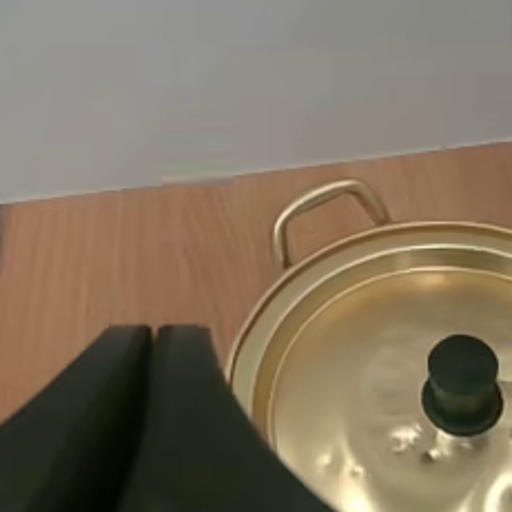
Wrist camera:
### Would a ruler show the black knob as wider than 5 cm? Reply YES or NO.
NO

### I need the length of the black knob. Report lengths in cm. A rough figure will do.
3

